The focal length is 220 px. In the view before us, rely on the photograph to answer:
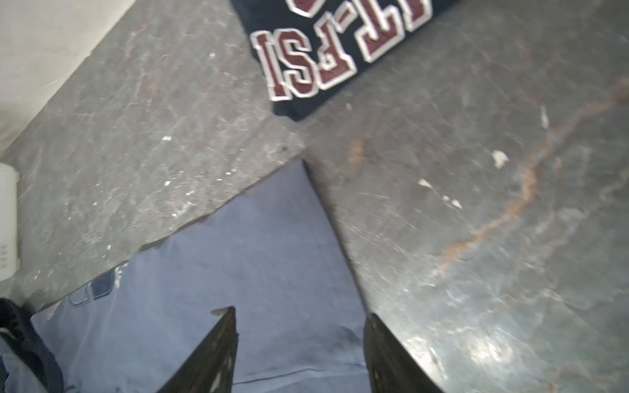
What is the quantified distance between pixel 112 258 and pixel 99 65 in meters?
0.279

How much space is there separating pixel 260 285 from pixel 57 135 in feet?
1.485

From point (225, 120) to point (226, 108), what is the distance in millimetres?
12

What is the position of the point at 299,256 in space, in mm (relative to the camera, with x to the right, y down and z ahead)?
(-2, 51, 200)

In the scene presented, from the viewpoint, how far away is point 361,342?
0.177m

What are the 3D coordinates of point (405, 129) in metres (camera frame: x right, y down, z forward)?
(0.082, -0.050, 0.174)

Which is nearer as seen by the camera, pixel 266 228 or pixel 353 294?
pixel 353 294

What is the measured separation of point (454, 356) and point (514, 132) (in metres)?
0.150

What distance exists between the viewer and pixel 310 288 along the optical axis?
195mm

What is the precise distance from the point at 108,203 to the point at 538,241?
0.460 m

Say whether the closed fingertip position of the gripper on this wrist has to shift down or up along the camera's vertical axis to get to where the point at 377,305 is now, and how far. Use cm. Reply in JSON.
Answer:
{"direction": "down", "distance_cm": 3.1}

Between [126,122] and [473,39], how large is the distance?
0.398 metres

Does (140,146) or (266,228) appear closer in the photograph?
(266,228)

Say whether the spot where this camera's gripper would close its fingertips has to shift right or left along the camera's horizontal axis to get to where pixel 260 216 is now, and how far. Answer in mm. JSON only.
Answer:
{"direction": "left", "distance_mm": 40}

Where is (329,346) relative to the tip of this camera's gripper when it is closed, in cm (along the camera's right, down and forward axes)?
(2.4, 6.8, 9.2)

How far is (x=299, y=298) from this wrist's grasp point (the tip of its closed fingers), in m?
0.109

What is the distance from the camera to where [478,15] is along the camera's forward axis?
16.0cm

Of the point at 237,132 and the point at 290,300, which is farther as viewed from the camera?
the point at 237,132

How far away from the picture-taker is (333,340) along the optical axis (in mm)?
185

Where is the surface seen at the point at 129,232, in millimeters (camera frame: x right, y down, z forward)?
(-228, 45, 292)

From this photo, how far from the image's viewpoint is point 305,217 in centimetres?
20.1

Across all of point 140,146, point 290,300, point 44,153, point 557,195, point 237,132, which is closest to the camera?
point 557,195

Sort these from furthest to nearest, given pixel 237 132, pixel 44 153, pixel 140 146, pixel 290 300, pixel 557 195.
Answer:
pixel 44 153 → pixel 140 146 → pixel 237 132 → pixel 290 300 → pixel 557 195

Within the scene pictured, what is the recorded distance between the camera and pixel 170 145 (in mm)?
272

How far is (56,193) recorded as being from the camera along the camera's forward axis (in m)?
0.371

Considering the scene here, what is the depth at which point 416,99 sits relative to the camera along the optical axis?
17.2cm

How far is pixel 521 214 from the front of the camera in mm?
145
